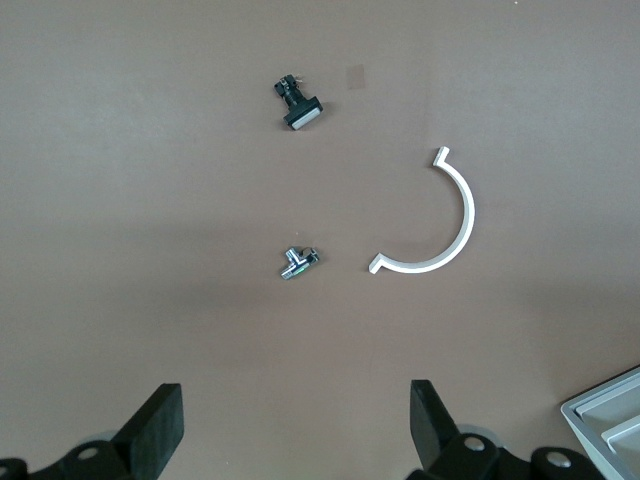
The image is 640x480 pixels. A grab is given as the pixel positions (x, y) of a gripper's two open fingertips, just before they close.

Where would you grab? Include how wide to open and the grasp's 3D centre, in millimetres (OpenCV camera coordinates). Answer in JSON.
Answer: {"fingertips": [[285, 242], [308, 273]], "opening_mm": 55, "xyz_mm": [-38, 20, 555]}

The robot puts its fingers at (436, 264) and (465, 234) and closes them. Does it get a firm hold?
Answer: No

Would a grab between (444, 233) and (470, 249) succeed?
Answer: Yes

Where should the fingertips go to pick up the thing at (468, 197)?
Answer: [[448, 234], [468, 245]]

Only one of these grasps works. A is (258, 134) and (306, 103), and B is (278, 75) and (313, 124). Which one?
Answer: B

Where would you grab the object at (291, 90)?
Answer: [[280, 122], [323, 97]]

